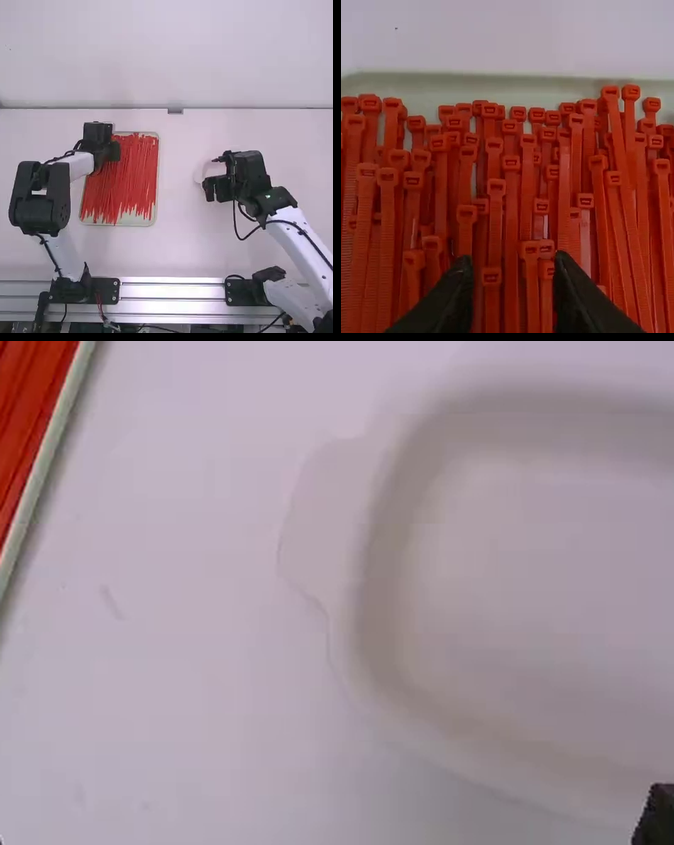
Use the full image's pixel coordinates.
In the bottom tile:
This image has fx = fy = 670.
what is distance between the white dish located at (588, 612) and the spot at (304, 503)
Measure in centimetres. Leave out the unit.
11.3
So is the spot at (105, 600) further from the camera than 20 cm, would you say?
yes
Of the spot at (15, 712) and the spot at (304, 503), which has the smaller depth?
spot at (304, 503)
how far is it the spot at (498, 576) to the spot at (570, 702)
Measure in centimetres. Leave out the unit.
5.3
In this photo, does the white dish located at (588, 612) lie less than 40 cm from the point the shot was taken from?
yes
